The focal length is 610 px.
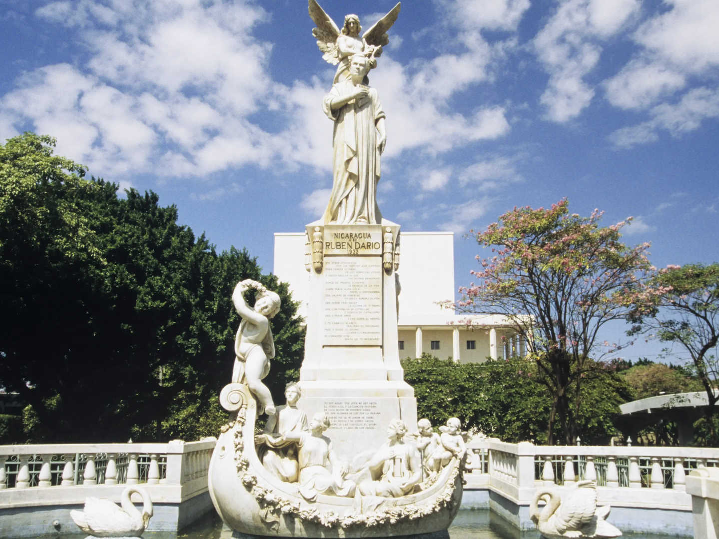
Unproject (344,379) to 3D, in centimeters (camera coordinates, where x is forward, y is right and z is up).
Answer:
(945, -24, -169)

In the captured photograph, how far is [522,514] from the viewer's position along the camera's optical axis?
9600mm

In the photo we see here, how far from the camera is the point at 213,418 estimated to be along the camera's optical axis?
2164 centimetres

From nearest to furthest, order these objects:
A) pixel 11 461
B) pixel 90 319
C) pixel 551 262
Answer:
pixel 11 461 → pixel 551 262 → pixel 90 319

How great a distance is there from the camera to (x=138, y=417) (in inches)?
958

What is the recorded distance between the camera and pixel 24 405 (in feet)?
80.9

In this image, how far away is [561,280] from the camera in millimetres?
17934

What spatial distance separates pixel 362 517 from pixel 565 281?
1280cm

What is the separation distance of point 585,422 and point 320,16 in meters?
19.7

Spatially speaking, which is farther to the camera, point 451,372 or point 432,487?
point 451,372

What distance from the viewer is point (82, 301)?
2160cm

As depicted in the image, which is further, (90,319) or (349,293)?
(90,319)

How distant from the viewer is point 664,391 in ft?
99.2

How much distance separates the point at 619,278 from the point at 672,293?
13.6 feet

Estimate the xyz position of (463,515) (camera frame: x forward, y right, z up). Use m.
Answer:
(10.76, 1.84, -4.33)

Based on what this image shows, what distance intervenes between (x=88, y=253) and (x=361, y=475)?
15449mm

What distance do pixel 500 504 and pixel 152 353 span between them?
1622 centimetres

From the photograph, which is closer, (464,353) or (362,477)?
(362,477)

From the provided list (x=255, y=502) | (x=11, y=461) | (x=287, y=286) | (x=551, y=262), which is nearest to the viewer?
(x=255, y=502)

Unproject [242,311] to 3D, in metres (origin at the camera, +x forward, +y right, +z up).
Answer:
(8.42, -1.61, -0.58)

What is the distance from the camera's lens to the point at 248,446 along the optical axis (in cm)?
736

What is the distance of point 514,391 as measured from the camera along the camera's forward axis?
77.1 ft

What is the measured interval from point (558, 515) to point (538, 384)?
1756 cm
